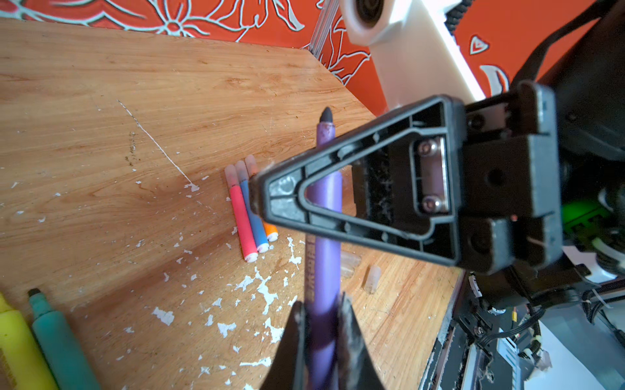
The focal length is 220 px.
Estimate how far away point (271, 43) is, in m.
0.676
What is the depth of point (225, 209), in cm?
28.5
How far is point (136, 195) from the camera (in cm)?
24.9
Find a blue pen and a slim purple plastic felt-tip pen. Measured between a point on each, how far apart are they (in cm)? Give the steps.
Blue pen: at (242, 169), depth ≈ 31.6 cm
Slim purple plastic felt-tip pen: at (322, 279), depth ≈ 8.4 cm
Offset across the image ≈ 12.5 cm
Depth offset = 31.6 − 8.4 = 23.2 cm
Distance = √(offset across the image² + depth offset²) = √(12.5² + 23.2²) = 26.4 cm
